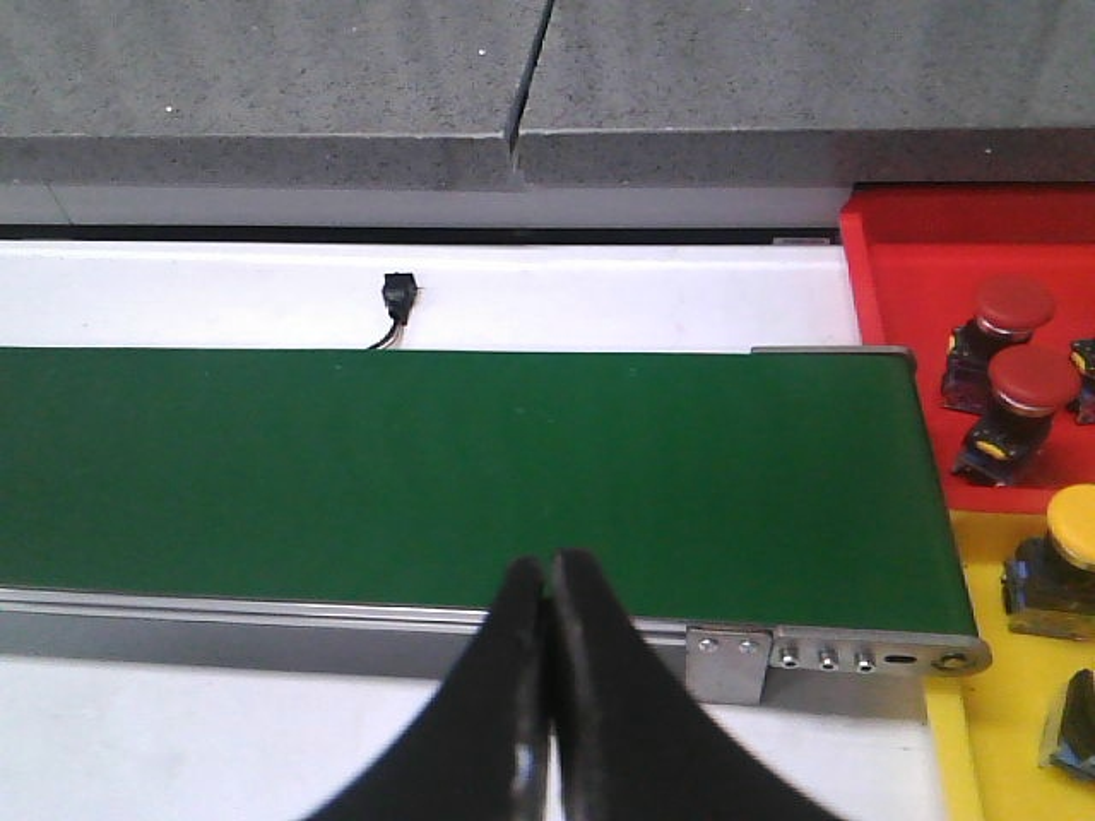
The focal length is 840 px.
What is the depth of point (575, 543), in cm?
36.4
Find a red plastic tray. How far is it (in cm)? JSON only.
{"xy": [921, 247], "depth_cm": 56.6}
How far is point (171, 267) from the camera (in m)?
0.635
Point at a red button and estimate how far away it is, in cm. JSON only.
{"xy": [1013, 303], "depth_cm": 42.3}
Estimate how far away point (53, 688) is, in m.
0.420
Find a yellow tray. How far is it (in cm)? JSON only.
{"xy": [986, 717], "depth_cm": 36.5}
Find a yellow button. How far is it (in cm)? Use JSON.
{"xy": [1070, 517], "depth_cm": 34.2}
